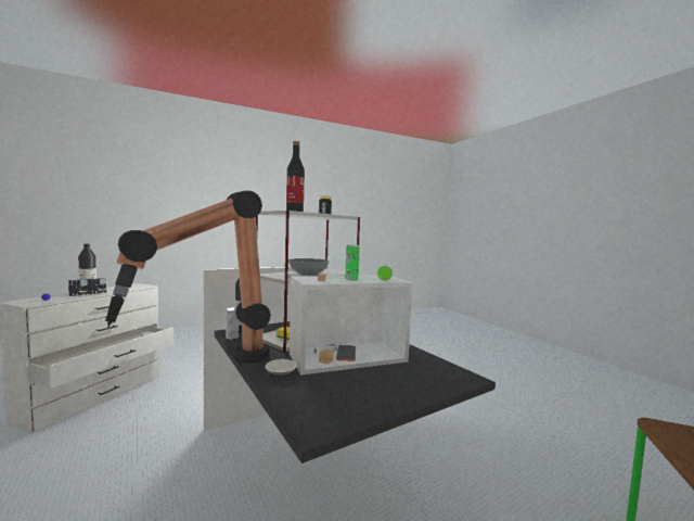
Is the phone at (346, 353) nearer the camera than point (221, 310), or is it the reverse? The phone at (346, 353)
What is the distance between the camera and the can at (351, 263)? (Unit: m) 1.2 m
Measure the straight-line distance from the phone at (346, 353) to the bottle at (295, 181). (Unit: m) 0.7 m
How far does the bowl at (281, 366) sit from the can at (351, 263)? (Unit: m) 0.5 m
